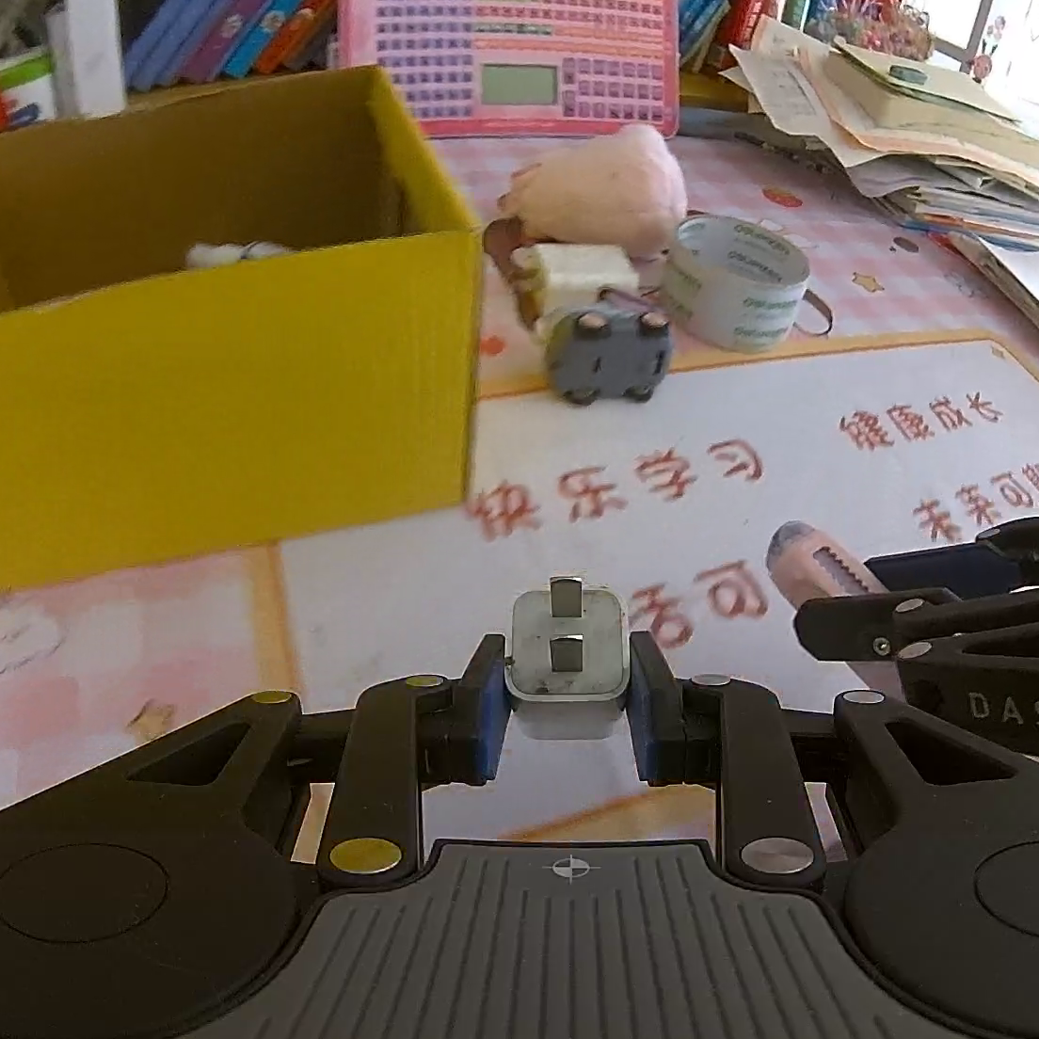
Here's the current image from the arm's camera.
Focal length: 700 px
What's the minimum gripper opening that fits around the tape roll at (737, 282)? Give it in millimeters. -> 78 millimeters
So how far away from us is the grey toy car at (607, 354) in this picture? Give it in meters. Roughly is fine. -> 0.31 meters or so.
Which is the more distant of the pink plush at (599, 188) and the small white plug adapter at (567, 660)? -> The pink plush is farther.
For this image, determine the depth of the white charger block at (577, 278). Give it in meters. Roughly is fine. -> 0.36 meters or so.
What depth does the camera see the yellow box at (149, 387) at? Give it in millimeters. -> Looks like 178 millimeters.
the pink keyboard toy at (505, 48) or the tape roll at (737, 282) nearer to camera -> The tape roll is closer.
